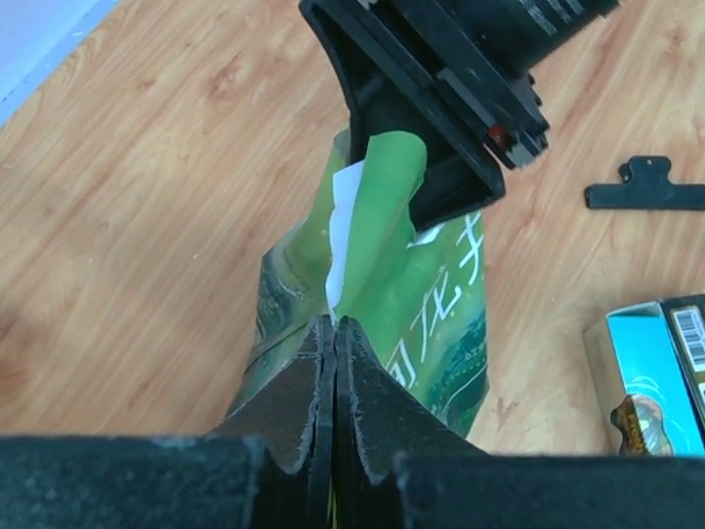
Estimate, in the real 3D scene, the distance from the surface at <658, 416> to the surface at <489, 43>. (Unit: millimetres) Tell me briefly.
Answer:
Somewhere around 299 mm.
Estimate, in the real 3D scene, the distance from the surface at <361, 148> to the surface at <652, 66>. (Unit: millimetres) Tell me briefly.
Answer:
Somewhere around 455 mm.
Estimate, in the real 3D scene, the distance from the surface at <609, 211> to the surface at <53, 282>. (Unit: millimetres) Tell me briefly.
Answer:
Somewhere around 462 mm.
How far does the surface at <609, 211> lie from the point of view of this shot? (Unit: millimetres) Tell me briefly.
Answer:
Around 492 mm.
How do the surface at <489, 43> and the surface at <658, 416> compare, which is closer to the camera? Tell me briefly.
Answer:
Closer: the surface at <489, 43>
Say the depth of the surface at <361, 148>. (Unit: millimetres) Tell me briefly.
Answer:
Looks like 220 mm.
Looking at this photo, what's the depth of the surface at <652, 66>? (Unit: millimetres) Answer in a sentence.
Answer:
Its depth is about 550 mm.
